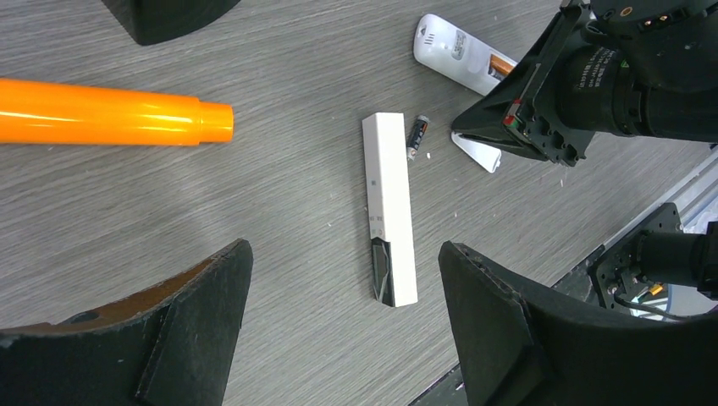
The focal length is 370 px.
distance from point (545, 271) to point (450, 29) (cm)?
27.1 centimetres

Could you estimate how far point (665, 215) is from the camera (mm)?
493 millimetres

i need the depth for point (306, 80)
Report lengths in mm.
286 millimetres

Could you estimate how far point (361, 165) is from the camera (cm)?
30.5 centimetres

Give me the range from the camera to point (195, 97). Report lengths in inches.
9.1 inches

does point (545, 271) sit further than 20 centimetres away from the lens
yes

